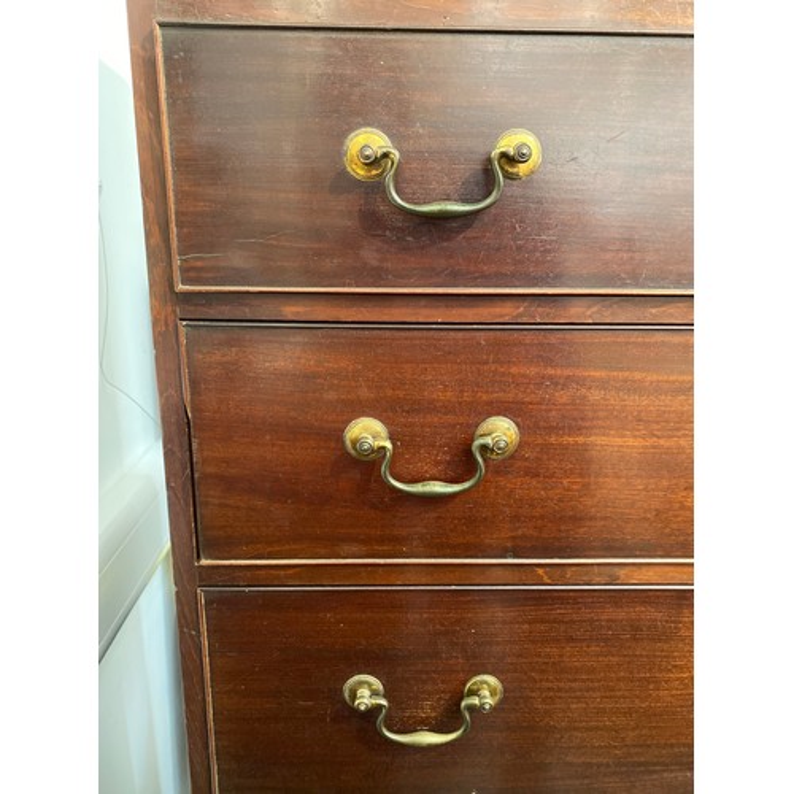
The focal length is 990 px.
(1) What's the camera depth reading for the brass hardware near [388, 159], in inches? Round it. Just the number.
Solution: 25
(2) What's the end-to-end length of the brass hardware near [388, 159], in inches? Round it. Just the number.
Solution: 5
